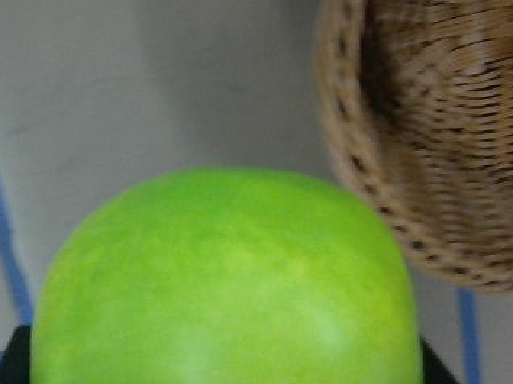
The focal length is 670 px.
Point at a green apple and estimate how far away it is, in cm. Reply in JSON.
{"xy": [225, 312], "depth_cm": 12.3}
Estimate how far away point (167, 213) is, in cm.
13.6
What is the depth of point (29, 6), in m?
0.317
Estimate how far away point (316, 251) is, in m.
0.131
